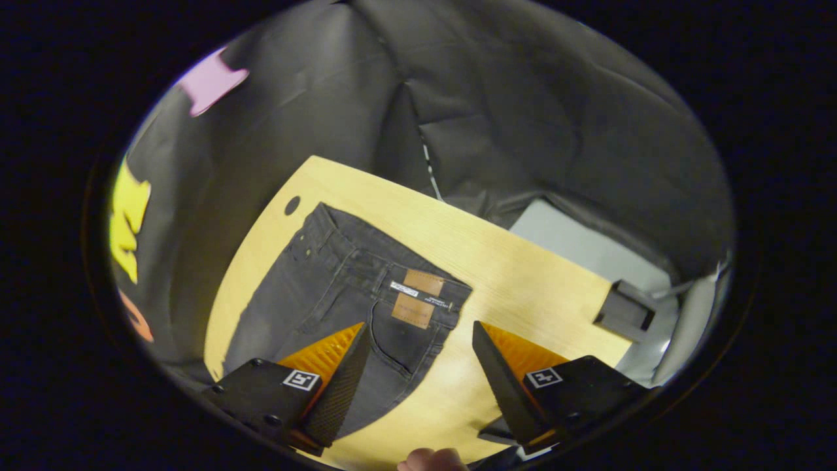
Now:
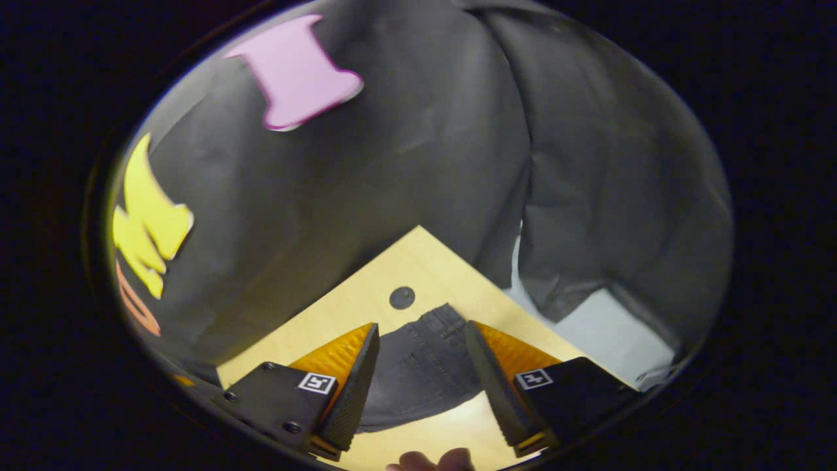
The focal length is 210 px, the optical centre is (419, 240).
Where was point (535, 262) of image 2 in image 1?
[451, 176]
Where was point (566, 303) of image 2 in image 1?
[502, 217]
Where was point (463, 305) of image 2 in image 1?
[331, 191]
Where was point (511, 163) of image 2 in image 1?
[382, 91]
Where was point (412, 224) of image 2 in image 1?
[307, 155]
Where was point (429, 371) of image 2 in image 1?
[303, 247]
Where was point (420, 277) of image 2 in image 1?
[306, 186]
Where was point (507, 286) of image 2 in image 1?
hidden
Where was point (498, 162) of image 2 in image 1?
[367, 92]
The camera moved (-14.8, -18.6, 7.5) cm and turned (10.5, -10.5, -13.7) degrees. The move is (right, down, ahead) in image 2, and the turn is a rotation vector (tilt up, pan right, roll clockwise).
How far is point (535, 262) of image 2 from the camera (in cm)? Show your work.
Same point in image 1: (451, 176)
Lens distortion: too large to triangulate
Depth: about 83.9 cm
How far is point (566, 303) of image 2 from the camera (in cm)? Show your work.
Same point in image 1: (502, 217)
Lens distortion: too large to triangulate
Depth: about 84.5 cm
